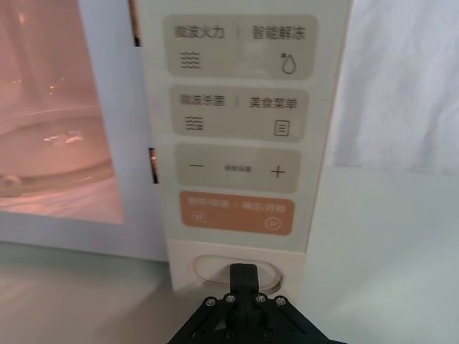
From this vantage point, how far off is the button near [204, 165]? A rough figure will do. That's 14 centimeters.
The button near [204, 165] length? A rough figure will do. Approximately 6 centimeters.
